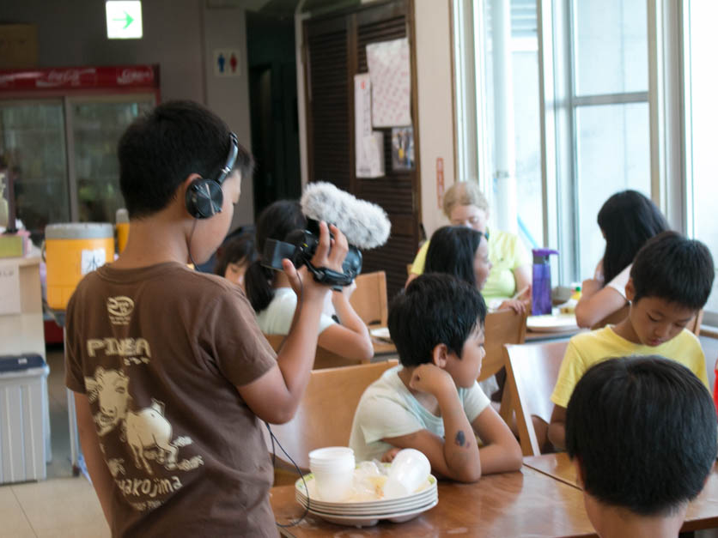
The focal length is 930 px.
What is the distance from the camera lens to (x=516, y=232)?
5424 mm

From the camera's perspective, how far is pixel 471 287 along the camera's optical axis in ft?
6.88

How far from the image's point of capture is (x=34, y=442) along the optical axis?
167 inches

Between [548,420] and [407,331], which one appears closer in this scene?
[407,331]

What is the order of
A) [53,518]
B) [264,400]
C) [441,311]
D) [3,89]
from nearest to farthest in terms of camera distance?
[264,400] < [441,311] < [53,518] < [3,89]

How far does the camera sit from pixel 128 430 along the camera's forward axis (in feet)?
4.34

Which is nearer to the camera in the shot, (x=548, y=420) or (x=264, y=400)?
(x=264, y=400)

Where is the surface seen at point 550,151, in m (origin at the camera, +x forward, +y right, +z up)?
(4.87, 1.00, 0.62)

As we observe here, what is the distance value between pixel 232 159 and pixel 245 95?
800 cm

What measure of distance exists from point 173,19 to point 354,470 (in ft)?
26.7

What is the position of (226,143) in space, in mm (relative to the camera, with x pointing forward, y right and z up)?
(1367, -195, 184)

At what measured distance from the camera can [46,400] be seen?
4296 mm

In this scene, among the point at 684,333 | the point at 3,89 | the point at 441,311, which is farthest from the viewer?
the point at 3,89

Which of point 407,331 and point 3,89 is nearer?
point 407,331

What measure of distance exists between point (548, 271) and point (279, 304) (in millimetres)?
1422

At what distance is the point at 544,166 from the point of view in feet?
16.0

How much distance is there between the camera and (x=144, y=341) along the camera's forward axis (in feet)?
4.26

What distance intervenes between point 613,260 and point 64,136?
6268 millimetres

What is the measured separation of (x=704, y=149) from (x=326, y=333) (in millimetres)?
1891

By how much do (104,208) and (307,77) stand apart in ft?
8.46

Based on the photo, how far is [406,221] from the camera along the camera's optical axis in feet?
20.6

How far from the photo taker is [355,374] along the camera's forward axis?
7.90 feet

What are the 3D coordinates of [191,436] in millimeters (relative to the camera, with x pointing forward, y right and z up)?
(1295, -232, -233)
